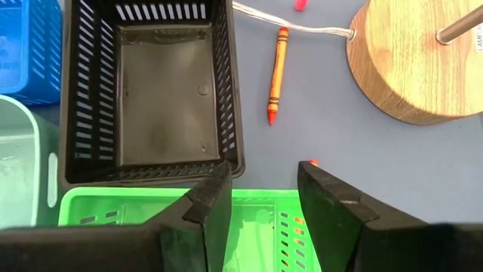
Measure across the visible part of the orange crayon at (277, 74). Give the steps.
Real span ~ 9.3 cm
Edge pixels: (270, 125), (284, 27)
Span in the image = sqrt((284 - 270)**2 + (125 - 27)**2) = 99 px
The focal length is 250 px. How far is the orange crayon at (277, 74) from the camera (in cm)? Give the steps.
Depth = focal length * real span / span in the image = 250 * 9.3 / 99 = 23.5 cm
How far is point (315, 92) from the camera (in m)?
0.23
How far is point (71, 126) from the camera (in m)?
0.16
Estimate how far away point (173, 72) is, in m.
0.22
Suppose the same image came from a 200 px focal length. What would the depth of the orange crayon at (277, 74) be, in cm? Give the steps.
Depth = focal length * real span / span in the image = 200 * 9.3 / 99 = 18.8 cm
